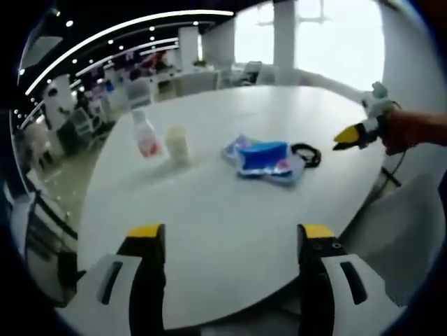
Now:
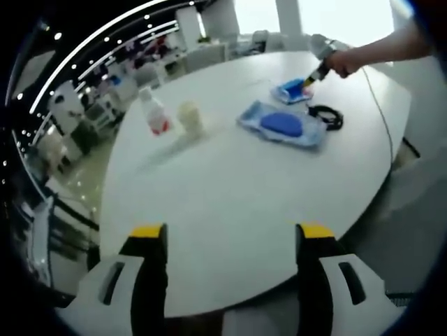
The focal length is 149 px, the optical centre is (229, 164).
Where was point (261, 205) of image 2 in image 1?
[238, 234]
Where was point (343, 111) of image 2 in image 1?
[321, 150]
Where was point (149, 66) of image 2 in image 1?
[143, 80]
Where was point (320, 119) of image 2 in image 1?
[299, 156]
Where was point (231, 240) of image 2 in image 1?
[208, 263]
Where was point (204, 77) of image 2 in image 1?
[195, 103]
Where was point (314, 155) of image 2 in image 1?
[290, 191]
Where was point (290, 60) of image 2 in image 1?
[278, 95]
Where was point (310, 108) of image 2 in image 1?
[291, 146]
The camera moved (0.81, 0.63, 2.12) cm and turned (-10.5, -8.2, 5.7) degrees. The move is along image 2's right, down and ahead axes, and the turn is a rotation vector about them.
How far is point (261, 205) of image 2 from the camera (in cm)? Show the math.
In image 1: (238, 234)
Lens distortion: too large to triangulate
Estimated depth ≈ 23.4 cm
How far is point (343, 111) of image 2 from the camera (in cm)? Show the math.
In image 1: (321, 150)
Lens distortion: too large to triangulate
Estimated depth ≈ 34.5 cm
